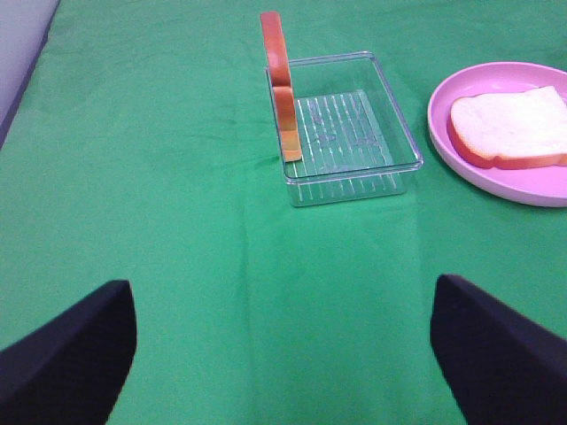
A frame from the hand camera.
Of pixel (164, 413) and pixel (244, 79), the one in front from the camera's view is pixel (164, 413).
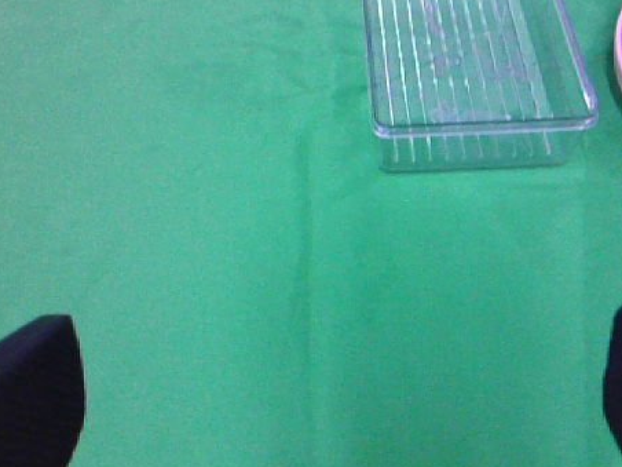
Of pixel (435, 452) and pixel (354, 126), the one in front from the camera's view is pixel (435, 452).
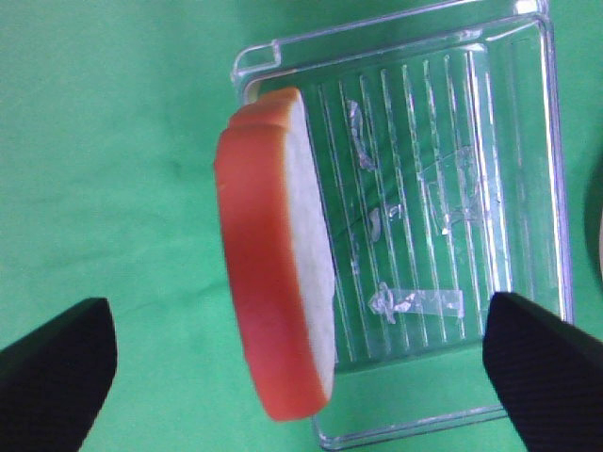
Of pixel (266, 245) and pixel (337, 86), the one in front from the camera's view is pixel (266, 245).
